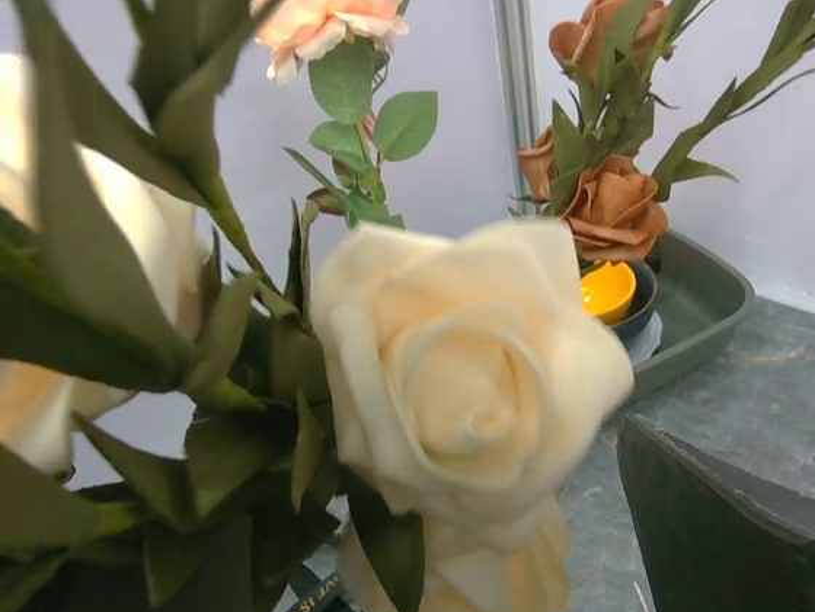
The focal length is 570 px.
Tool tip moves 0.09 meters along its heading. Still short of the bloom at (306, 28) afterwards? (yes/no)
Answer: yes
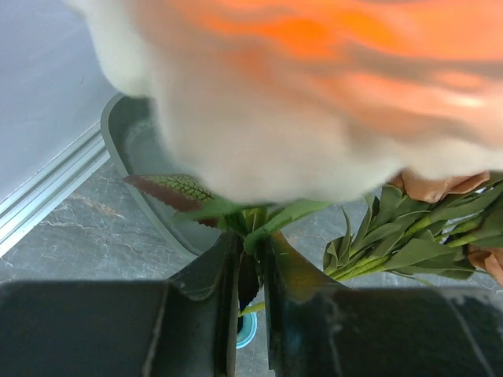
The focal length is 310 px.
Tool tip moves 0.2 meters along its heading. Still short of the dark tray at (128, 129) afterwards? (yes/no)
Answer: yes
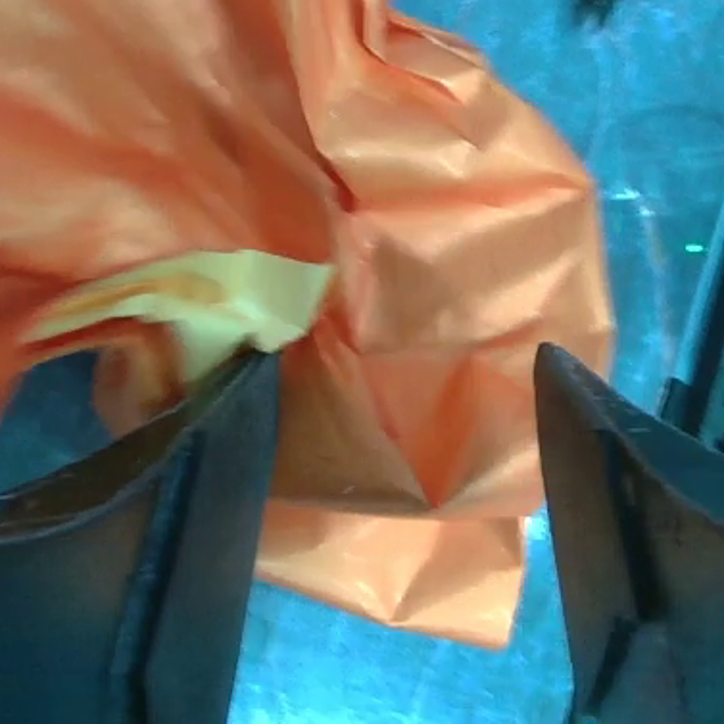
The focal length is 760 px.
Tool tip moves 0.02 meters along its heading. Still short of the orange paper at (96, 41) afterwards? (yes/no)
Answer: yes
